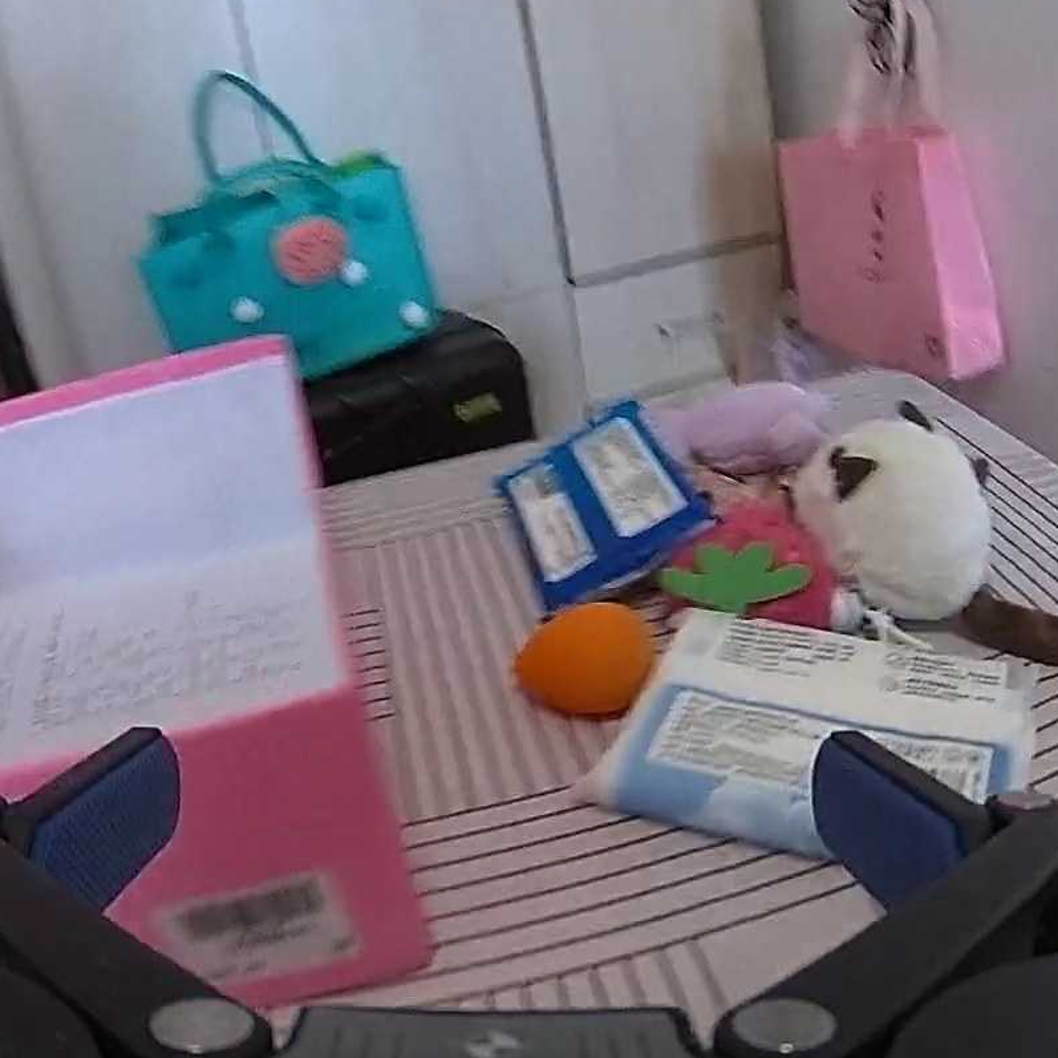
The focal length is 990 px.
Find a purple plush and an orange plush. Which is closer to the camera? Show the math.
Purple plush: pixel (749, 429), depth ≈ 44.5 cm
Orange plush: pixel (587, 663), depth ≈ 34.5 cm
Depths: 34.5 < 44.5
Closer to the camera: orange plush
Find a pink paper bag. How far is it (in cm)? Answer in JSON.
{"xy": [890, 262], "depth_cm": 101.3}
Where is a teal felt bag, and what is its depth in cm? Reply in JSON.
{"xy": [307, 250], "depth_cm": 99.7}
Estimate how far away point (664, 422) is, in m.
0.49
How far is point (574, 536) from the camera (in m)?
0.44
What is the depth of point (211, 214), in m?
1.02
